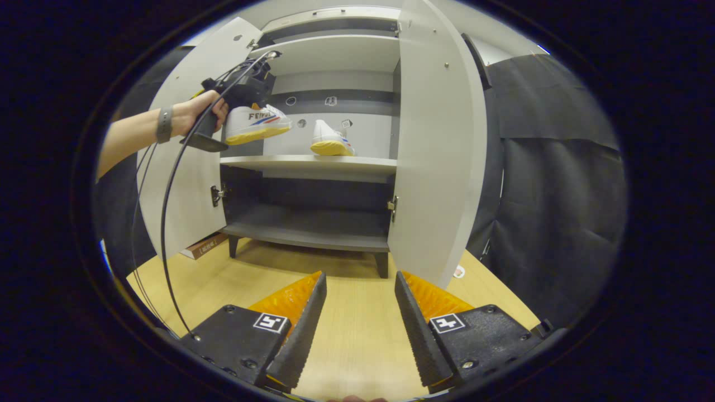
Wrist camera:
[INFO] the spot at x=406, y=187 camera depth: 28.0 cm.
[INFO] depth offset the spot at x=406, y=221 relative to the spot at x=478, y=176: 15.7 cm.
[INFO] the spot at x=406, y=187 ↔ the spot at x=406, y=221 distance: 6.1 cm.
[INFO] measured depth of the spot at x=511, y=202: 73.3 cm.
[INFO] deeper of the spot at x=500, y=200 and the spot at x=291, y=92: The spot at x=500, y=200.
[INFO] the spot at x=471, y=186 distance from lens: 11.8 cm.
[INFO] estimated 3D distance, the spot at x=500, y=200 to the spot at x=478, y=176: 104.2 cm.
